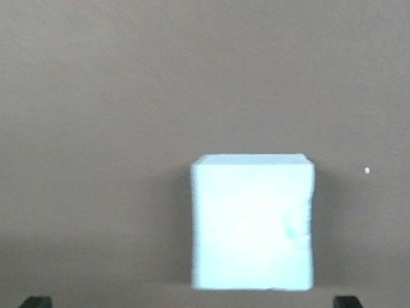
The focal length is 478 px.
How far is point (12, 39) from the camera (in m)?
0.30
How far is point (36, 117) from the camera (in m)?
0.30
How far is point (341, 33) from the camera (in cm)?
28.2
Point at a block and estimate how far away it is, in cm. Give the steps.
Pixel: (252, 222)
Endpoints: (192, 222), (311, 222)
Size in the image = 311 - 192 = 119 px
True size ≈ 5.8 cm
Distance from the camera = focal length · true size / size in the image = 478 · 5.8 / 119 = 23.3 cm
